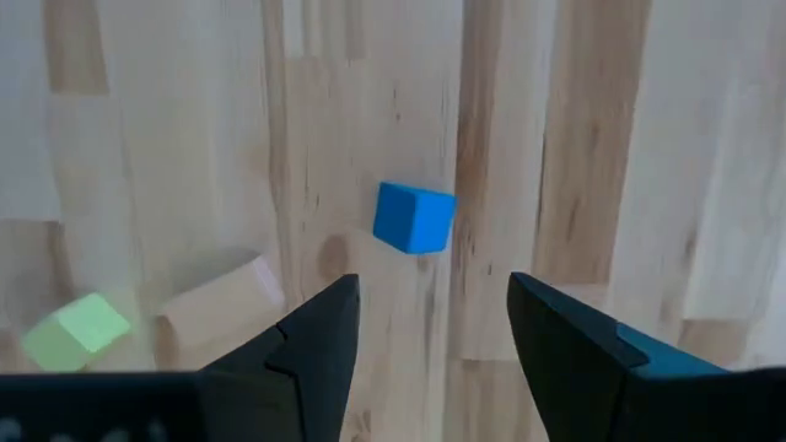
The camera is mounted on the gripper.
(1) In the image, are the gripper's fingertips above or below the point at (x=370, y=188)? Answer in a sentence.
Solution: In the image, the gripper's fingertips are below the point at (x=370, y=188).
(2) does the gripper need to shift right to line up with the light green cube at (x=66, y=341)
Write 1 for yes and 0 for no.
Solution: 0
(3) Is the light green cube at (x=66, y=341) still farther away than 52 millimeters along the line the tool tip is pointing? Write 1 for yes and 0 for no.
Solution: 1
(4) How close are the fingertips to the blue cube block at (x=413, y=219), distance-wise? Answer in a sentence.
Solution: The distance from the fingertips to the blue cube block at (x=413, y=219) is 86 millimeters.
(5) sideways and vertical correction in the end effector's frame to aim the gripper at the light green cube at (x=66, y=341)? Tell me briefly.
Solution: Move 211 millimeters to the left and 95 millimeters down.
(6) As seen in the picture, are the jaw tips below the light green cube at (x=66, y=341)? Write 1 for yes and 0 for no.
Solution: 0.
